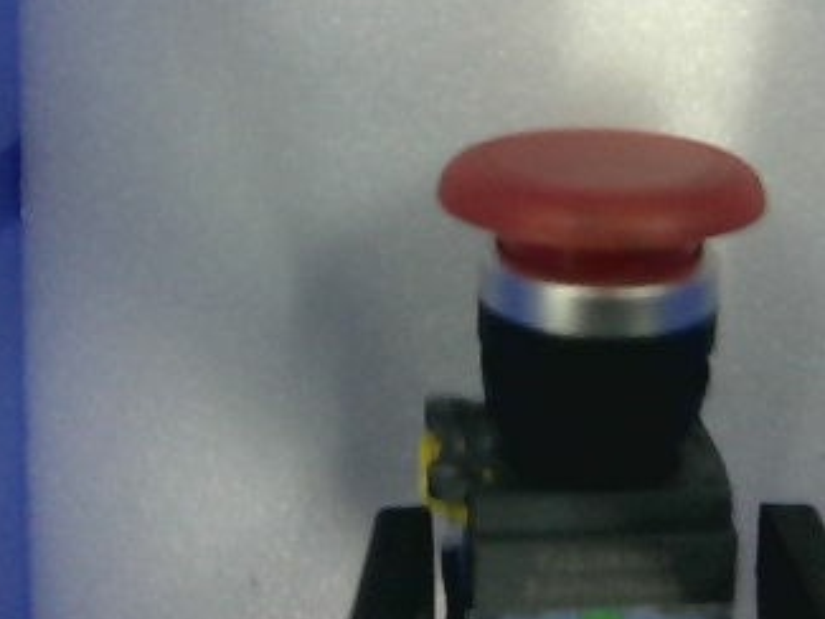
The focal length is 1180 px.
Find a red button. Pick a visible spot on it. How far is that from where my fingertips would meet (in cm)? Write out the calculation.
Where the fingertips would meet: at (594, 577), depth ~ 16.0 cm
Red button: at (600, 209), depth ~ 13.1 cm
Ahead = object depth - fingertip depth = 13.1 - 16.0 = -2.9 cm
Right of the fingertips ~ -0.2 cm
Down from the fingertips ~ -5.1 cm
Total distance = sqrt(ahead**2 + right**2 + down**2) = sqrt((-2.9)**2 + (-0.2)**2 + (-5.1)**2) = 5.9 cm
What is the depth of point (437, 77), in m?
0.162
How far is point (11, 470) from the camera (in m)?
0.171
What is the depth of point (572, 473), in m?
0.132
